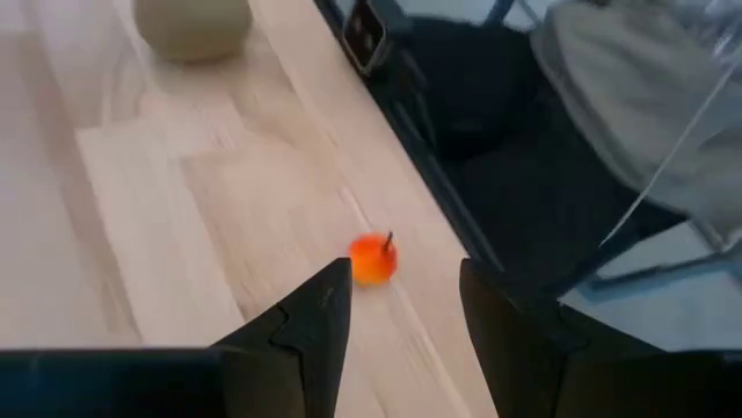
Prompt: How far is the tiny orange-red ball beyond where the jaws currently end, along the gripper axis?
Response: 10.0 centimetres ahead.

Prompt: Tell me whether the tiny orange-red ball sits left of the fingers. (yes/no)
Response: yes

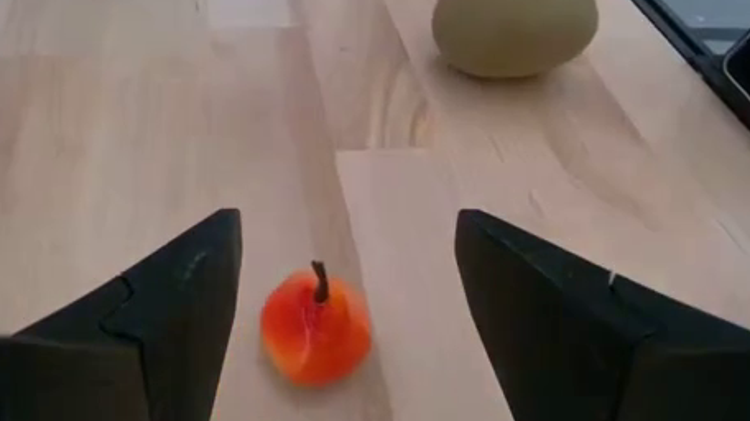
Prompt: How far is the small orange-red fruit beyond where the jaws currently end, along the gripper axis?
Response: 2.1 centimetres ahead.

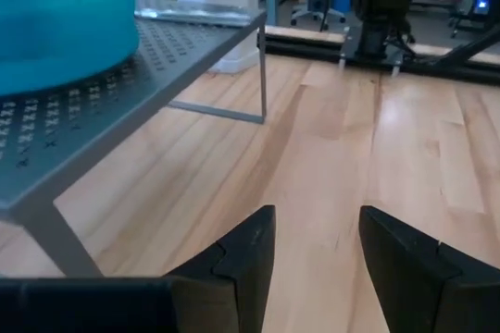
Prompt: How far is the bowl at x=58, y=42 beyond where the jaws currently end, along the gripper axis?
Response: 7.4 centimetres ahead.

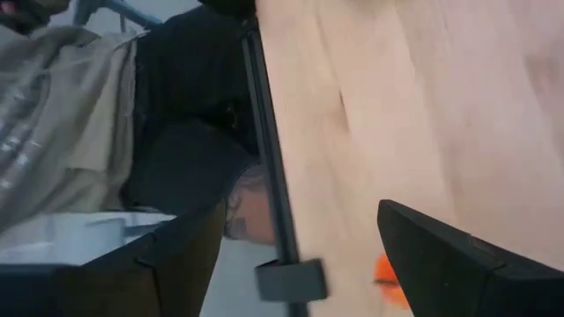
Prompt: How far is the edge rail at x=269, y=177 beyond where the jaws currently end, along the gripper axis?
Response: 11.2 centimetres ahead.

